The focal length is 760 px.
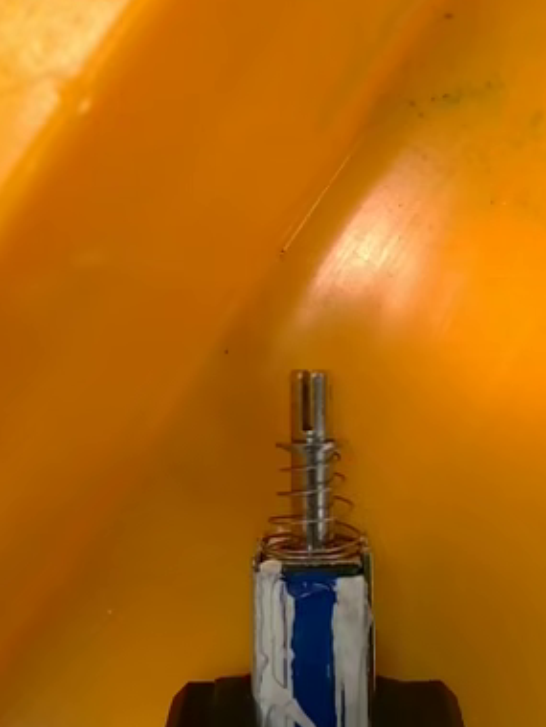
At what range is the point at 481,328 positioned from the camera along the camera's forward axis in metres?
0.106

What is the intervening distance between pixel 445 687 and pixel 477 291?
0.054 metres

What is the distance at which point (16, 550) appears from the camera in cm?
8.8

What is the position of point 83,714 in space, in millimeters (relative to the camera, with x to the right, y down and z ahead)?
(-27, 51, 111)

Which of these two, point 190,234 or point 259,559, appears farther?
point 259,559

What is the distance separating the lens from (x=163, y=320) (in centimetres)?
8.4

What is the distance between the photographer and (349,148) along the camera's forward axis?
0.107 metres

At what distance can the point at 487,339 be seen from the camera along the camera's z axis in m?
0.106

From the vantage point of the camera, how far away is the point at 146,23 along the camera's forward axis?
4.6cm

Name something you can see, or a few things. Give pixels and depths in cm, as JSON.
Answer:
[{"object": "orange bin floor", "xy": [529, 253], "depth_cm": 10.5}]

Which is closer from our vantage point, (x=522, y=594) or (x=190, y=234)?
(x=190, y=234)

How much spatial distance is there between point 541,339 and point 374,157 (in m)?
0.035

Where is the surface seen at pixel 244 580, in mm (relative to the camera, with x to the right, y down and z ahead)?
(-4, 31, 109)

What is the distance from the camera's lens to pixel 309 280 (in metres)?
0.108

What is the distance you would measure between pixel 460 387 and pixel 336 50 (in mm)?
50

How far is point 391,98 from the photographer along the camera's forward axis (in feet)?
0.351

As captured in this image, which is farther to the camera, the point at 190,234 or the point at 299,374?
the point at 299,374

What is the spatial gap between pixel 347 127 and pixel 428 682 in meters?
0.074
